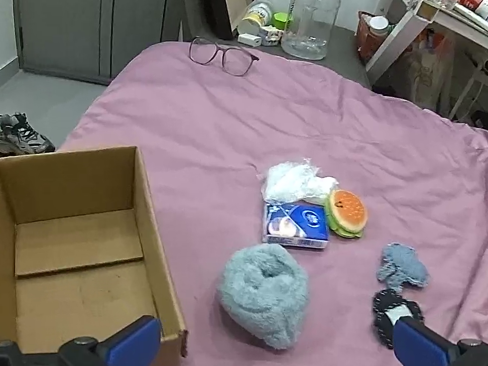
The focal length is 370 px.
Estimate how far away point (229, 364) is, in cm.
33.1
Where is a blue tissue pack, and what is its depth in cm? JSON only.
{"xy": [295, 223], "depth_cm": 42.6}
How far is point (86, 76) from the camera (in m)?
1.31
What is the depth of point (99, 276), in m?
0.35
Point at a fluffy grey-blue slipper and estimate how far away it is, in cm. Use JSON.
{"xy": [263, 297], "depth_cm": 31.8}
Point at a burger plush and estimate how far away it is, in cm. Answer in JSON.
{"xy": [346, 213], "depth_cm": 43.7}
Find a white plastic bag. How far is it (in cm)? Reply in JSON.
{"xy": [297, 180], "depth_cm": 46.1}
